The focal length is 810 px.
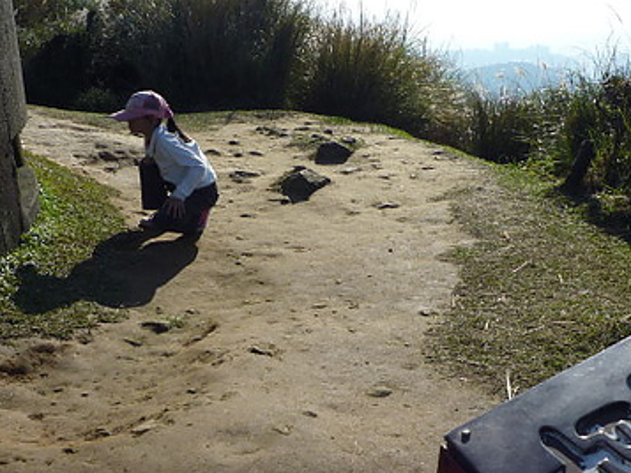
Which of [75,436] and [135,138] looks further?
[135,138]

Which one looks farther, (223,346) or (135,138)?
(135,138)

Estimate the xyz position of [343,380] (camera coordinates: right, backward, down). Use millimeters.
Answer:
(116, -3313, 587)

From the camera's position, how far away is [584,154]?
582cm

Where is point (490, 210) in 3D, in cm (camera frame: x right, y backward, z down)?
(119, -550, -17)

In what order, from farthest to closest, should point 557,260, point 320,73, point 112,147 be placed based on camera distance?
point 320,73 > point 112,147 > point 557,260

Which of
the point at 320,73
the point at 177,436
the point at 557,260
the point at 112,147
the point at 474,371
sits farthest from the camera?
the point at 320,73

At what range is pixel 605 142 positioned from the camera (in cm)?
597

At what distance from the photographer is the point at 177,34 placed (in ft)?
35.7

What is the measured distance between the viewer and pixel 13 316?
394 centimetres

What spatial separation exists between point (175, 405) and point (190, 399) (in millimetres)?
58

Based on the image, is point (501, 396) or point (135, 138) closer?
point (501, 396)

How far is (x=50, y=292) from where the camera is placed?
4257 millimetres

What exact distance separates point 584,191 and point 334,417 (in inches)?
140

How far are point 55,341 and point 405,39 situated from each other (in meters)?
8.10

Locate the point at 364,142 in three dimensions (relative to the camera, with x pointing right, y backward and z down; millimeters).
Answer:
(489, -8029, -931)

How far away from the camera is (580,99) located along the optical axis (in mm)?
6815

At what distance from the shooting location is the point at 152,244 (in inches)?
204

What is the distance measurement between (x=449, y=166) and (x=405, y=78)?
3.84 meters

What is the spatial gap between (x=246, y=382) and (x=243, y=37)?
8.06 m

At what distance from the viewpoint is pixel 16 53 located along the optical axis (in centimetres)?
477

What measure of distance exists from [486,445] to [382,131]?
24.0 feet

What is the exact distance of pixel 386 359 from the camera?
11.5 feet
